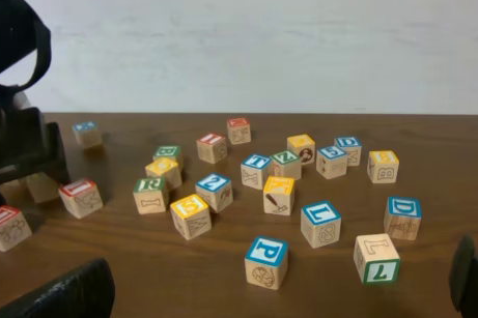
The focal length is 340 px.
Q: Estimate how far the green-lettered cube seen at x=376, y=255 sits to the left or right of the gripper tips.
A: 3.2 inches to the right
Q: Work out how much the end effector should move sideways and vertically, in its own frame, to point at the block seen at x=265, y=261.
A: 0.5 inches to the left and 4.6 inches down
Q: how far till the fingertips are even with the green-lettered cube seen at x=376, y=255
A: 6.1 inches
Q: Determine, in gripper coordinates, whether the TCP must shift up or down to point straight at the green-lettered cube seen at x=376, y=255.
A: down
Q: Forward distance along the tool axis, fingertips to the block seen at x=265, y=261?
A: 5.9 inches
